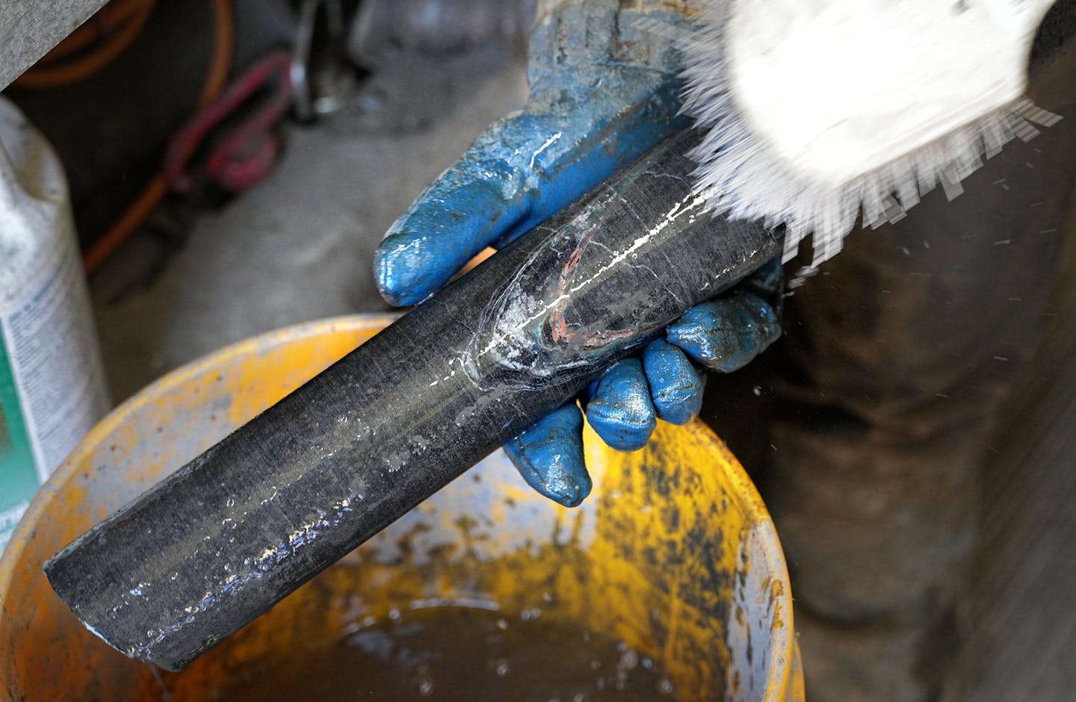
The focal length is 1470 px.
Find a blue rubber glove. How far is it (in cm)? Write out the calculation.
Pixel: (651, 386)
Opposite edges: (526, 481), (782, 287)
Size in pixels = √((782 - 526)² + (481 - 287)²) = 321 px
Physical size ≈ 10.5 cm
Distance from the camera = focal length × physical size / size in pixels = 1470 × 10.5 / 321 = 48.1 cm
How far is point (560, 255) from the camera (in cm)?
46.2
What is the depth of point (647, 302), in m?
0.461
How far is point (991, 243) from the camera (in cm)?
53.3
